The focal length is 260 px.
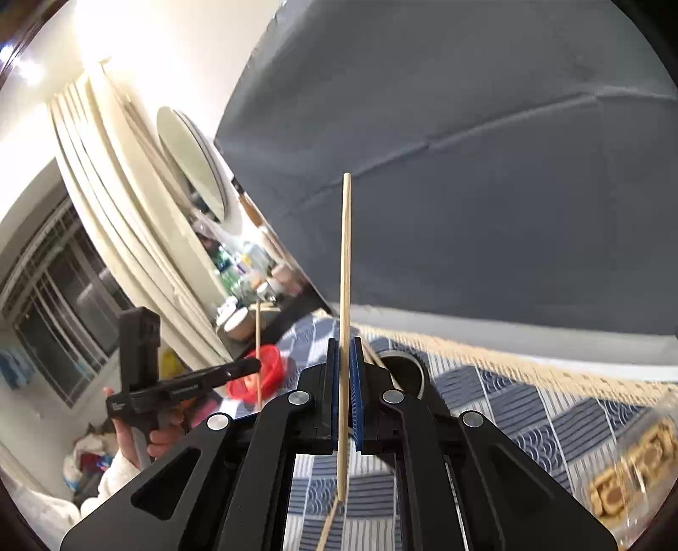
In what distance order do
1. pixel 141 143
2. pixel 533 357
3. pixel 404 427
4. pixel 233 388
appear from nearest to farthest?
pixel 404 427 → pixel 533 357 → pixel 233 388 → pixel 141 143

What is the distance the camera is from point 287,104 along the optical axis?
36.4cm

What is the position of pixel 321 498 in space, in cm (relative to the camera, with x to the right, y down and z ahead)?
(-2.6, 33.3, 29.8)

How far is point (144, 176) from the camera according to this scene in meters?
0.998

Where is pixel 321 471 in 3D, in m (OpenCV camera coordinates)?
(-0.027, 0.310, 0.343)

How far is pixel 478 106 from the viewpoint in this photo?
192 mm

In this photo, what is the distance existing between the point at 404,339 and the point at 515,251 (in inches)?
11.55

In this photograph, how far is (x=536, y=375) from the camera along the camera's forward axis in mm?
273

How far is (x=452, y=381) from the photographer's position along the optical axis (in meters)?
0.362

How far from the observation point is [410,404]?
7.5cm

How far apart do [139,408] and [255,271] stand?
88.4 cm

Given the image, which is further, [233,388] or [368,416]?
[233,388]

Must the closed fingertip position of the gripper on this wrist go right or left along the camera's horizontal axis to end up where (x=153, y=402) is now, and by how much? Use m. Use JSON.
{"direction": "left", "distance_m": 0.164}

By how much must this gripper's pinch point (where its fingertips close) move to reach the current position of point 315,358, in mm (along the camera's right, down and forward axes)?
(-57, 152, 488)

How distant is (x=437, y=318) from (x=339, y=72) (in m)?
0.466

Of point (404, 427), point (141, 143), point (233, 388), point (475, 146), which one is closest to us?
point (404, 427)

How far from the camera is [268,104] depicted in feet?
1.280

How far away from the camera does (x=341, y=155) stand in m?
0.375

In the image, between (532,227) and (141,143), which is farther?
(141,143)

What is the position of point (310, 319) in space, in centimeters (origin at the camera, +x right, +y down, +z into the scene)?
(-8.4, 11.4, 78.2)

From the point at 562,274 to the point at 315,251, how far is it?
1.823 ft

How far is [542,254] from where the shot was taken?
0.815ft

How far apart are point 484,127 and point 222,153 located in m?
0.698

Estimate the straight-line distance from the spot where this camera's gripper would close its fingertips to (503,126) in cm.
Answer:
26.0

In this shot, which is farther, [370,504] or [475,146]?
[370,504]

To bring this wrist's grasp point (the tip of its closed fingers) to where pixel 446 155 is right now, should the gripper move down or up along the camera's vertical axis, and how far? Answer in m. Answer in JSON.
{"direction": "up", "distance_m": 0.184}

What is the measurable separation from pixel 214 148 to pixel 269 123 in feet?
1.156
